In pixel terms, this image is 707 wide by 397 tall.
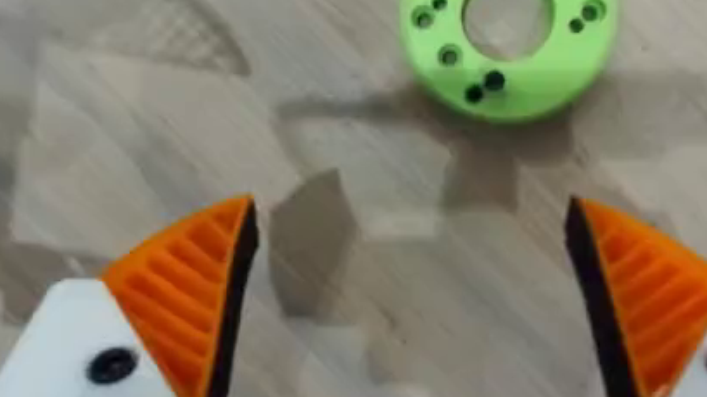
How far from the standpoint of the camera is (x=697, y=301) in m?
0.149

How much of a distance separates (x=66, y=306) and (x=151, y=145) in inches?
5.85

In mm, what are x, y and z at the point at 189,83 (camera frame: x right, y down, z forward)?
(-74, -52, 296)

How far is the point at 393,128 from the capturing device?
28.5cm

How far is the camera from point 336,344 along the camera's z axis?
11.72 inches

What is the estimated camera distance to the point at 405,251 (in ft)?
0.948

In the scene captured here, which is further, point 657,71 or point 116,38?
point 116,38

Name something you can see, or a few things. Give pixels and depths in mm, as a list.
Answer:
- green round disc [505,16]: 270 mm

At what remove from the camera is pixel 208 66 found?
0.294 meters

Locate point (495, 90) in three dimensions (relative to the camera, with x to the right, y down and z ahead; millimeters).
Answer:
(59, -45, 258)

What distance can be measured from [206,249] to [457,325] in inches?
5.64

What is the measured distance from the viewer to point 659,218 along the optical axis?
0.271m

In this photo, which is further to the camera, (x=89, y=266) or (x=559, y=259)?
(x=89, y=266)

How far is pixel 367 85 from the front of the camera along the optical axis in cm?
28.5

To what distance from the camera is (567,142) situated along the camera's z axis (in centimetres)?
27.4

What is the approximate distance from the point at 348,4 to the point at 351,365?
0.543 feet

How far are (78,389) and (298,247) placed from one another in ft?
0.528

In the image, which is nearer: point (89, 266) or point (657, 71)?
point (657, 71)
